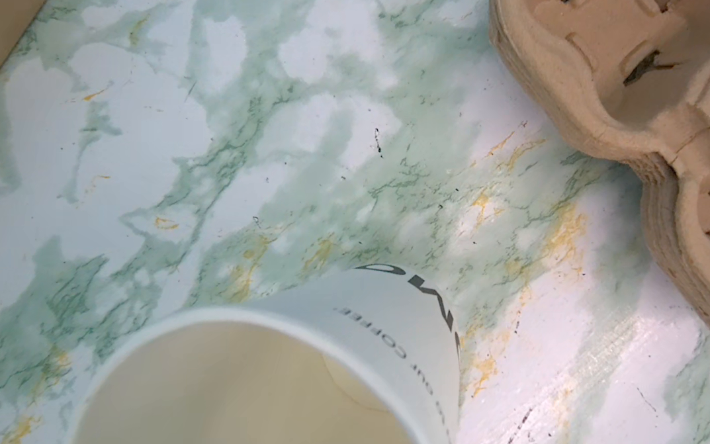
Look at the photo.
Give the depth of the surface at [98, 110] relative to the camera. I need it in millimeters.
The depth is 262 mm.
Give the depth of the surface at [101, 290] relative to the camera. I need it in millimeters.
The depth is 259 mm.
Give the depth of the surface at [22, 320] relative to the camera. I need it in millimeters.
The depth is 265 mm.
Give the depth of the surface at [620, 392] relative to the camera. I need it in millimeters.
The depth is 218 mm.
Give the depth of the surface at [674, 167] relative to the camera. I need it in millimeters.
The depth is 157 mm.
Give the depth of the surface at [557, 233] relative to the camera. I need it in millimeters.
The depth is 225 mm.
